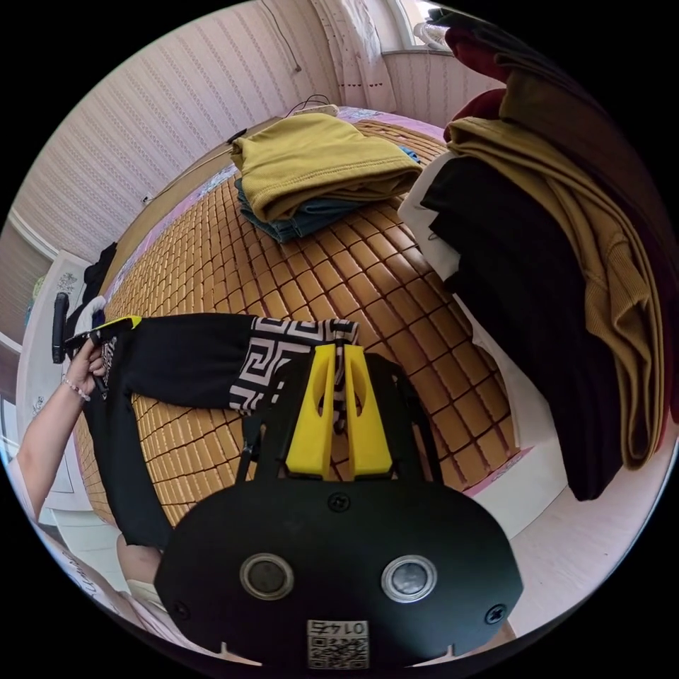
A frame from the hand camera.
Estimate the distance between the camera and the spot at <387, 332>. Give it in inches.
8.2
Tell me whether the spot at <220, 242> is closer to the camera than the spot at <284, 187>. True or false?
False.
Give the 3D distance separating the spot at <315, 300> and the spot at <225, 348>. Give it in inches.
5.2
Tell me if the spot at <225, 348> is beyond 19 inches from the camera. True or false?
False.
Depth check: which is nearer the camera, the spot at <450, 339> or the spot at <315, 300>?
spot at <450, 339>
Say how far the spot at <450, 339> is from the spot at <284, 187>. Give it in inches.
10.1
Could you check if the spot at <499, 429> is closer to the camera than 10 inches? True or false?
True.
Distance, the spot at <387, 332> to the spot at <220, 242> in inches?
14.6
